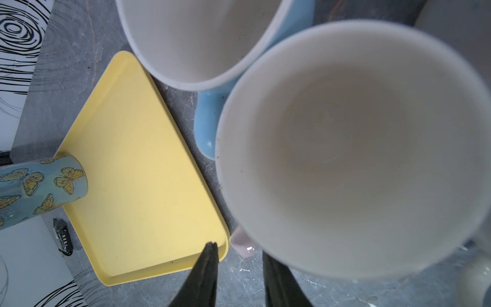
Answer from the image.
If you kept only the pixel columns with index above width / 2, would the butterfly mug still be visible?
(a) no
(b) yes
(a)
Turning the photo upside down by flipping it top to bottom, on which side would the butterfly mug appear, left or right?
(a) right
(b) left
(b)
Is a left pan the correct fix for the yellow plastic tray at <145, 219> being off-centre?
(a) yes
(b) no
(a)
